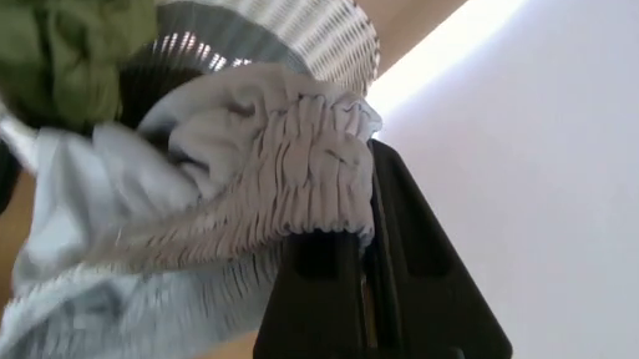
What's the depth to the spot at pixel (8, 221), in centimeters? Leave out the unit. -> 63.1
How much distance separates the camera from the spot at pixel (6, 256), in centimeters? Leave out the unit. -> 62.6
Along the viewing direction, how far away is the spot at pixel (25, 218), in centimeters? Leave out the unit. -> 64.6
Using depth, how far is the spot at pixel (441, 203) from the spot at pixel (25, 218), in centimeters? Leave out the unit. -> 75.2
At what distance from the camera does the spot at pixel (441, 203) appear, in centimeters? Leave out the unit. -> 83.8
